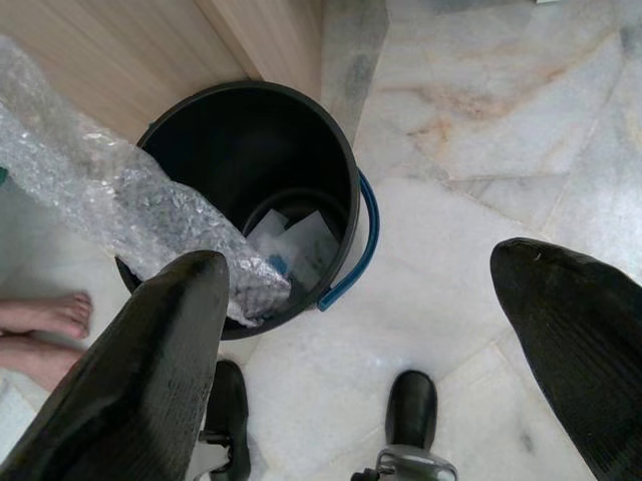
What's the distance from my viewpoint to the round black rubbish bin at column 346, row 165?
[1] 42.1 centimeters
[2] 23.4 centimeters

[1]

Let me know whether pixel column 473, row 211 is farther from the camera than 30 centimeters.
[1] No
[2] Yes

[2]

distance from camera to pixel column 600, row 70?
[1] 93.5 centimeters
[2] 64.0 centimeters

[2]

